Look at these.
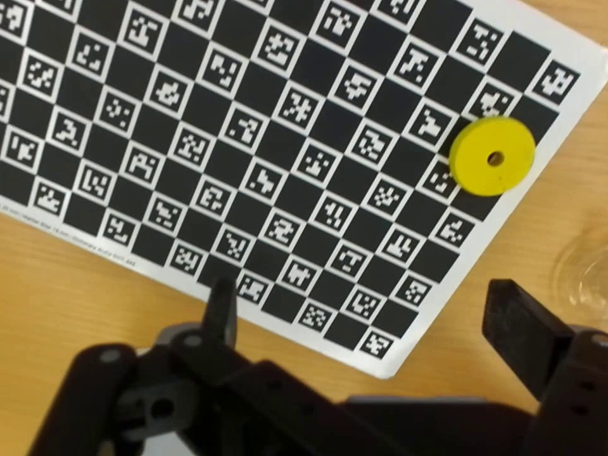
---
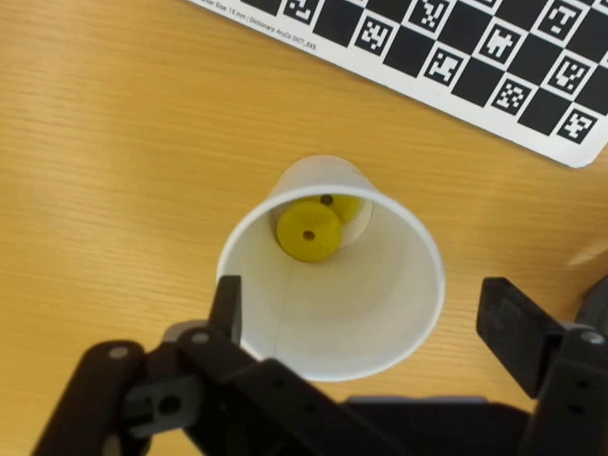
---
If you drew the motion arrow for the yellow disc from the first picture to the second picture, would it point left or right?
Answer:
left
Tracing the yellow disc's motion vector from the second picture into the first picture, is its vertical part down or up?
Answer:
up
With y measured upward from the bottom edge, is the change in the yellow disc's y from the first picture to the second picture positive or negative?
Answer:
negative
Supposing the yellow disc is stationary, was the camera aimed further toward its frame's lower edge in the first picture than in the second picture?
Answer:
yes
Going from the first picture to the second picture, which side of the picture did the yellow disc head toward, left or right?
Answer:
left
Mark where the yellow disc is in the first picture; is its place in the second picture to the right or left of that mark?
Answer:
left
